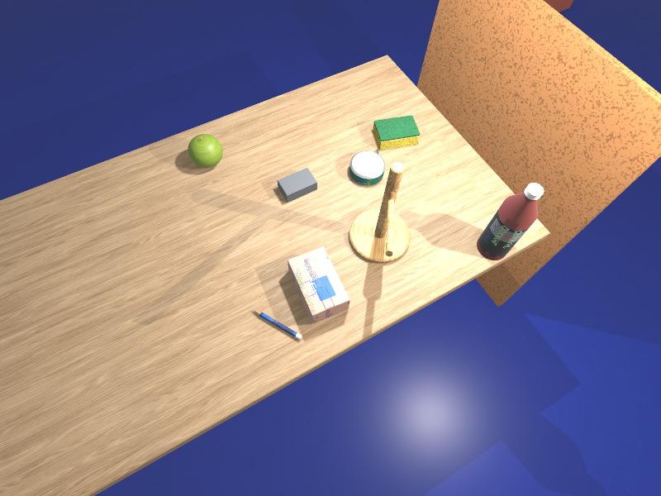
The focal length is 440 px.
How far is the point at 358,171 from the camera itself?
103.8 cm

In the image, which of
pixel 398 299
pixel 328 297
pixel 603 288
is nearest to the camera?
pixel 328 297

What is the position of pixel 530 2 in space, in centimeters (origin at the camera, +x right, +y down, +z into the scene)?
(45.2, -55.5, 99.1)

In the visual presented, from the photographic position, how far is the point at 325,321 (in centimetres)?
89.8

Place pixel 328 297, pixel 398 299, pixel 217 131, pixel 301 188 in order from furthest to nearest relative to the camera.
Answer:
pixel 217 131
pixel 301 188
pixel 398 299
pixel 328 297

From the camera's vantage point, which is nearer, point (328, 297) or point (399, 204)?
point (328, 297)

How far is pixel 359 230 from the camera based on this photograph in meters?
0.987

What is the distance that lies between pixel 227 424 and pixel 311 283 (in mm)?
812

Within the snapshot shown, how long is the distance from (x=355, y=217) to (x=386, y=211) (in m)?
0.135

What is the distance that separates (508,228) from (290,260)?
1.447 ft

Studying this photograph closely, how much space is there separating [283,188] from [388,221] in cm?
35.1

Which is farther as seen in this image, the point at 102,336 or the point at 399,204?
the point at 399,204

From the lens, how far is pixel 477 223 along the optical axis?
102.2cm

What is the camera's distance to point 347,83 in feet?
4.023

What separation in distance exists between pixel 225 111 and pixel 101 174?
114.0 cm

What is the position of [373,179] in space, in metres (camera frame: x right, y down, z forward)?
(0.101, -0.162, 1.039)

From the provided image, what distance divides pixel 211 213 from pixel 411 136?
52.4 cm

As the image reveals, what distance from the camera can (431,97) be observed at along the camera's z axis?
1.460m

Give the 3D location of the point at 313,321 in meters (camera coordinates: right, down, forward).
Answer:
(-0.034, 0.150, 0.886)

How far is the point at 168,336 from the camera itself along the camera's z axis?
873 mm

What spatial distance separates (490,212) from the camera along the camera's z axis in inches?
40.86

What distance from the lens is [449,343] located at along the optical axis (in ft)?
5.215

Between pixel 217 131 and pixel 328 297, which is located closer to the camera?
pixel 328 297
